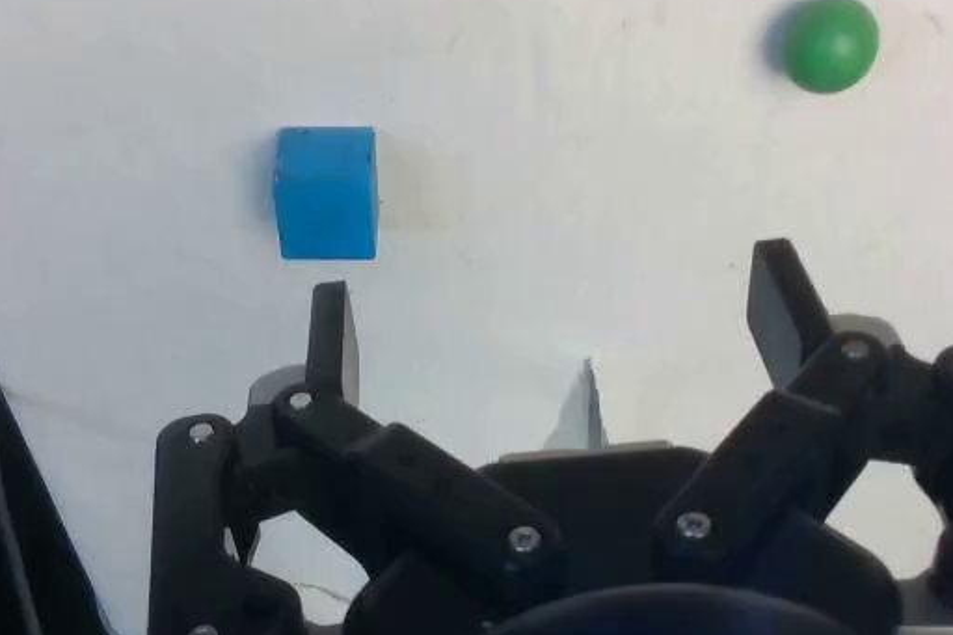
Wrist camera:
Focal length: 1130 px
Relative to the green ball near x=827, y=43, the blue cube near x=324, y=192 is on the left in the image.
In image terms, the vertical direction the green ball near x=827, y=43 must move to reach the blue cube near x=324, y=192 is down.
